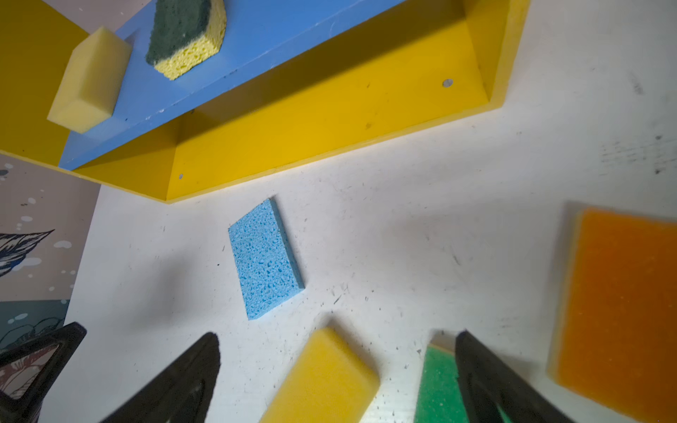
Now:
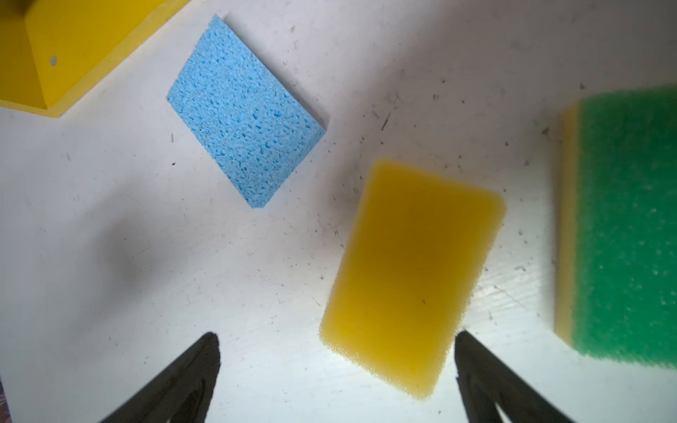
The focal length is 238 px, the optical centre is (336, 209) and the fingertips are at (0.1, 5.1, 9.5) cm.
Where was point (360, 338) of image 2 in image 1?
out of view
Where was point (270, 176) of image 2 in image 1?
[264, 306]
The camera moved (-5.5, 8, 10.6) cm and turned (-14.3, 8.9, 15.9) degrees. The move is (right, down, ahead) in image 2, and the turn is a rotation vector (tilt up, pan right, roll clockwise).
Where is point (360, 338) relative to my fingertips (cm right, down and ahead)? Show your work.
In image 1: out of view, so can't triangulate
Estimated depth ~ 13.9 cm
Right of the camera ~ 1.4 cm
Down from the camera ~ 7.0 cm
From the fingertips = (right, down, depth) - fingertips = (1.4, 7.0, 13.9) - (0.1, 5.1, 9.5) = (1.3, 1.9, 4.4) cm
Is that point where the fingertips would close? no
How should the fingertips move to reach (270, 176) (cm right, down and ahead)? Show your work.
In image 1: (264, 306)
Lens distortion: small, but non-square pixels can throw off triangulation
Estimated depth ~ 16.7 cm
Right of the camera ~ -4.7 cm
Down from the camera ~ -2.1 cm
From the fingertips = (right, down, depth) - fingertips = (-4.7, -2.1, 16.7) - (0.1, 5.1, 9.5) = (-4.8, -7.2, 7.2) cm
Is that point where the fingertips would close? no
